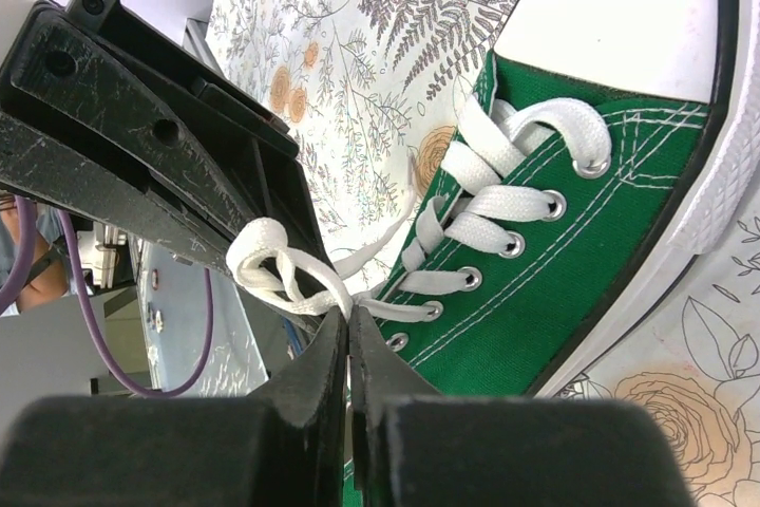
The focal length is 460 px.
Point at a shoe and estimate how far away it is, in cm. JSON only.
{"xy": [588, 187], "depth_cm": 13.5}
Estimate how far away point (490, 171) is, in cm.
15.0
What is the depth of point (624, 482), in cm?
3.0
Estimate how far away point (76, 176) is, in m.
0.141
